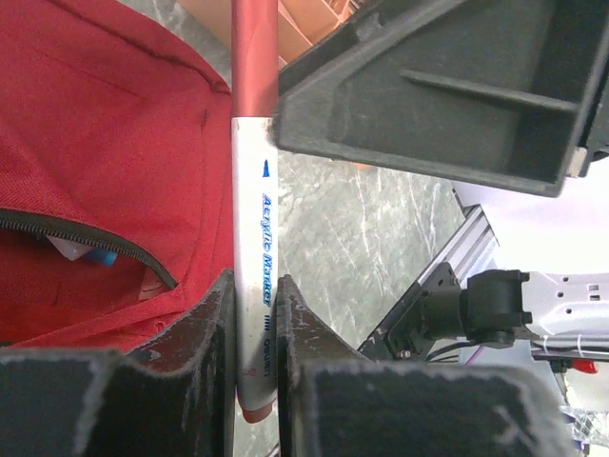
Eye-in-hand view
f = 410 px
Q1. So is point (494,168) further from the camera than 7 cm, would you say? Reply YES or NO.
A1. YES.

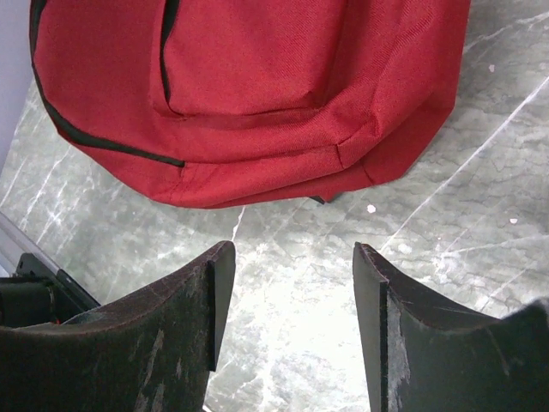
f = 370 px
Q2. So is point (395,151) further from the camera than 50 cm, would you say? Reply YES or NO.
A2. NO.

